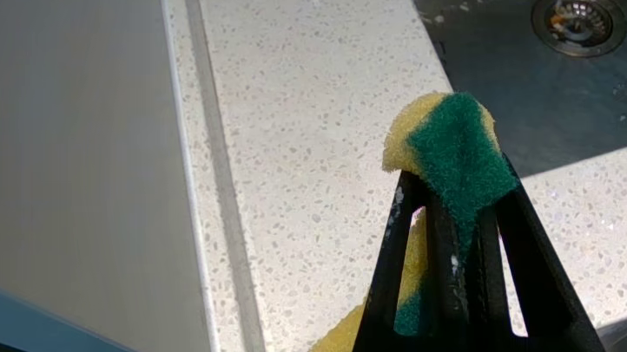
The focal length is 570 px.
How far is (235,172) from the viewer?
14.34 inches

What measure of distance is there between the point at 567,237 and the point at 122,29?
25.7cm

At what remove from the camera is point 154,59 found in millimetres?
339

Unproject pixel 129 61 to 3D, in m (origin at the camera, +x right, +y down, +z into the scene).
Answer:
(-0.089, -0.057, 0.299)

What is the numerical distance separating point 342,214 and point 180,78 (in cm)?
13.0

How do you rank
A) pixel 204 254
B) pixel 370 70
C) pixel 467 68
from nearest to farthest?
pixel 204 254
pixel 370 70
pixel 467 68

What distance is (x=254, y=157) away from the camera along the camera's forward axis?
37.1 centimetres

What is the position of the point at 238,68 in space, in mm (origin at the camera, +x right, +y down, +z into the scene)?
(-51, -75, 415)

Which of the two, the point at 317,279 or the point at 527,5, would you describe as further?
the point at 527,5

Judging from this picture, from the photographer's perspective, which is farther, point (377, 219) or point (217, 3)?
point (217, 3)

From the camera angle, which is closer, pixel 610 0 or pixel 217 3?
pixel 217 3

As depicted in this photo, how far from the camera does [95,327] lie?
0.18 m

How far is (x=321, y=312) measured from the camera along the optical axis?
0.966ft

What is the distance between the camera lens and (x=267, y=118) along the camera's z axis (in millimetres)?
387

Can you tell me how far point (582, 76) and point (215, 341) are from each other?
50.7cm

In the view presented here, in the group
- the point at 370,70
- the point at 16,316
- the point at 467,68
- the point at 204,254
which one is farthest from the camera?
the point at 467,68

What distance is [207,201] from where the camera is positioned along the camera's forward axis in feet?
1.04

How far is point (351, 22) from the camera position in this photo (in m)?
0.42

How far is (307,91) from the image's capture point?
1.296 feet

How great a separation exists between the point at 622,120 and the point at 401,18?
0.31 m

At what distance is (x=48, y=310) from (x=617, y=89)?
60.3 centimetres

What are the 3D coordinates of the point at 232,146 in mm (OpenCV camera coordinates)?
(-50, -18, 378)

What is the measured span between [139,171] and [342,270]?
0.375 ft
